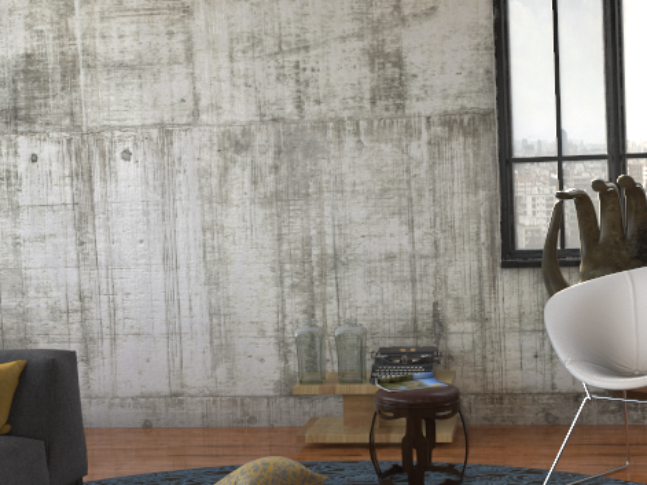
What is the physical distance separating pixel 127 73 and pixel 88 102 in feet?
1.00

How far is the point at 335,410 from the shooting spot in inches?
292

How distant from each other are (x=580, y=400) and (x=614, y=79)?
1898mm

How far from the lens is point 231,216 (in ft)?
24.4

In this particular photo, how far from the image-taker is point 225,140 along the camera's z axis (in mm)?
7423

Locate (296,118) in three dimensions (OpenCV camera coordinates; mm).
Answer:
(-165, -747, 7339)

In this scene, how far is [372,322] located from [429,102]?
136 centimetres

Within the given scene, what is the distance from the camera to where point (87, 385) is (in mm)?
7680

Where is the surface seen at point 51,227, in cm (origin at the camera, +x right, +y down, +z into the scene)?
(-170, -10, 765)

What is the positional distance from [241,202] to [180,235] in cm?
43

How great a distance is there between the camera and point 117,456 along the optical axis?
6.86 metres

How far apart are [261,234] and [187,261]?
498 mm

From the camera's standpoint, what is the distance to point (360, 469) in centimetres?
633

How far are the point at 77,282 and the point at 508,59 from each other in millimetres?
2989

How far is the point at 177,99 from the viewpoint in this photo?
7.46m

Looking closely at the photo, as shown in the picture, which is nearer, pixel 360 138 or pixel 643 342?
pixel 643 342

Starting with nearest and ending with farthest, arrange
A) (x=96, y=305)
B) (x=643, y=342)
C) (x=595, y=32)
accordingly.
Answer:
(x=643, y=342)
(x=595, y=32)
(x=96, y=305)

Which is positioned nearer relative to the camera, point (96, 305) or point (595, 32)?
point (595, 32)

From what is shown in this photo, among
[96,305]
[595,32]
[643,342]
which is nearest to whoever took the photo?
[643,342]

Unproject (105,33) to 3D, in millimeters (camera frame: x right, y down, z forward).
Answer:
(-1346, -1288, 7506)

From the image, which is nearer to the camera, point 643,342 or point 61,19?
point 643,342

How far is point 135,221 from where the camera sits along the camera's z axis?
24.8ft

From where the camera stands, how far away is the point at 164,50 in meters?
7.45
